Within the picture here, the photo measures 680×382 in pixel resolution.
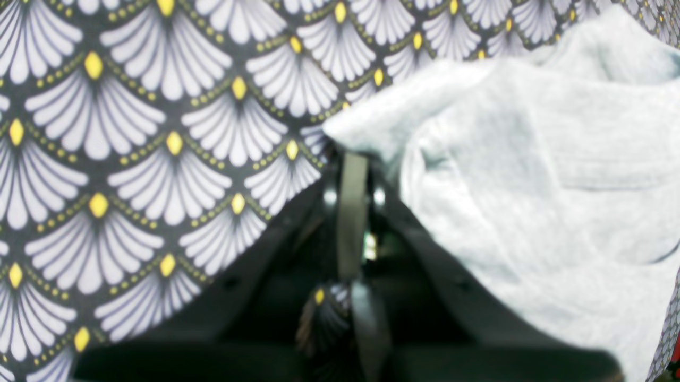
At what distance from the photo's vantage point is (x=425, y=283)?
0.067 metres

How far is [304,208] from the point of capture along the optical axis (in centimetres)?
9.2

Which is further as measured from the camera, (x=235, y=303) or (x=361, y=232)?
(x=361, y=232)

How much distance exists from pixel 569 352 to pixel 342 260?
7.0 cm

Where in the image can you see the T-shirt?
[530, 186]

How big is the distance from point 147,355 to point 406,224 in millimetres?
64

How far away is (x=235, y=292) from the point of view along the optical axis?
0.199 feet

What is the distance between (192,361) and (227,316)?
16 mm

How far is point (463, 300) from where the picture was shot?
0.197 ft

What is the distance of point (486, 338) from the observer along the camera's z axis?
0.170 ft

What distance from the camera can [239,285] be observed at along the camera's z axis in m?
0.063

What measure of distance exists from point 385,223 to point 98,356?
0.222ft

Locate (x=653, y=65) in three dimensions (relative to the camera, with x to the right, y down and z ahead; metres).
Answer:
(0.170, -0.071, 0.155)

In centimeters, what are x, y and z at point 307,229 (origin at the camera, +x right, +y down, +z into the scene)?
(-1.2, 1.1, 8.8)

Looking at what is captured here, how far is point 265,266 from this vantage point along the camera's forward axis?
0.224 feet

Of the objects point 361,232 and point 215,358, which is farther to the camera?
point 361,232

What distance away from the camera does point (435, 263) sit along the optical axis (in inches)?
2.71
